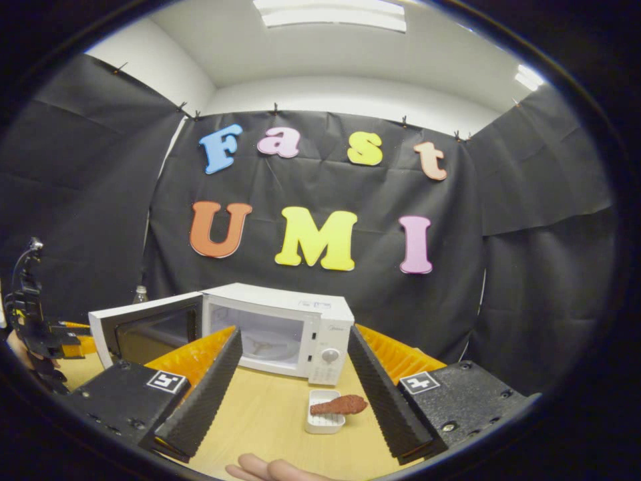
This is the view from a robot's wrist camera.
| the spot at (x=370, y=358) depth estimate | 9.8 cm |
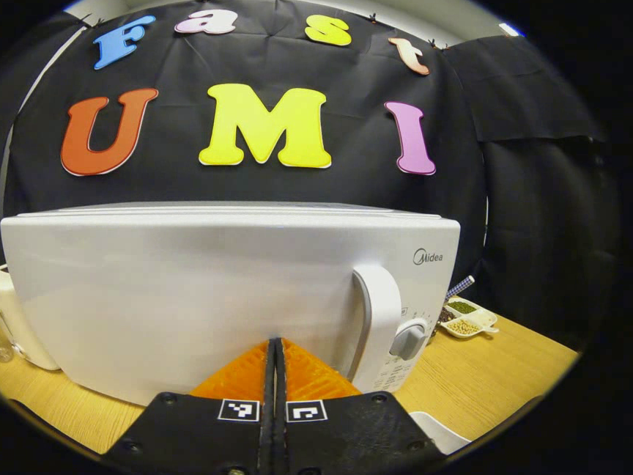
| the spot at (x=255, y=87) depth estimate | 50.3 cm |
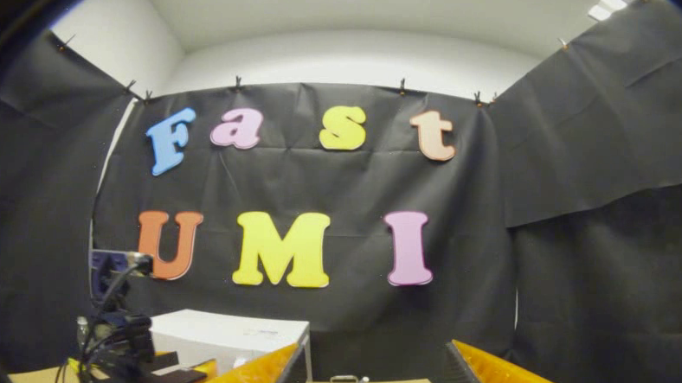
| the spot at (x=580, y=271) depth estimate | 58.6 cm |
